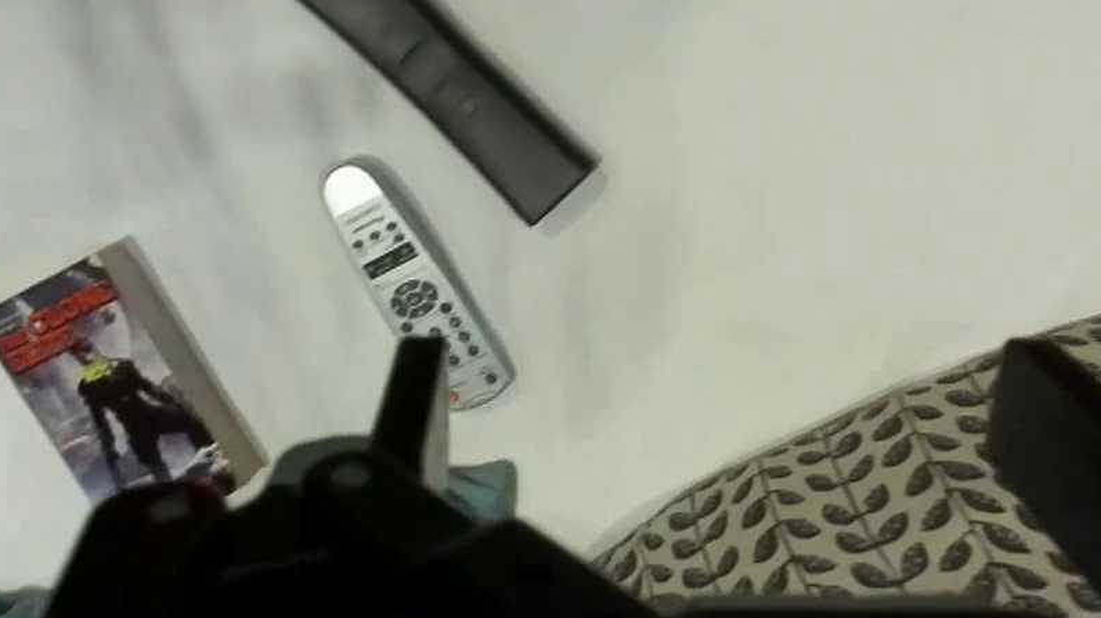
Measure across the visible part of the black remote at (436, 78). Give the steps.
True size: about 4.5 cm
Opposite edges: (414, 101), (470, 44)
Size in pixels = sqrt((470 - 414)^2 + (101 - 44)^2) = 80 px
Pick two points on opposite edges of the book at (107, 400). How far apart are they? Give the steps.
True size: about 11.4 cm
Opposite edges: (47, 437), (193, 349)
Size in pixels = sqrt((193 - 47)^2 + (437 - 349)^2) = 170 px
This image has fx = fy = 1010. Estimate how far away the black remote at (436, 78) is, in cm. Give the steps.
Distance from the camera = focal length * true size / size in pixels = 1010 * 4.5 / 80 = 56.8 cm
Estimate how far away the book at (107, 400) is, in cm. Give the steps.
Distance from the camera = focal length * true size / size in pixels = 1010 * 11.4 / 170 = 67.7 cm
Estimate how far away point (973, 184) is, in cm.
56.0
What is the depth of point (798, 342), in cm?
59.2
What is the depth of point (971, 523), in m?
0.509
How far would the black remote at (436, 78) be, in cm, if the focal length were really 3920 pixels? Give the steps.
Distance from the camera = focal length * true size / size in pixels = 3920 * 4.5 / 80 = 220.5 cm
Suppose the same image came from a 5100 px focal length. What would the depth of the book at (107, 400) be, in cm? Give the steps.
Distance from the camera = focal length * true size / size in pixels = 5100 * 11.4 / 170 = 342.0 cm
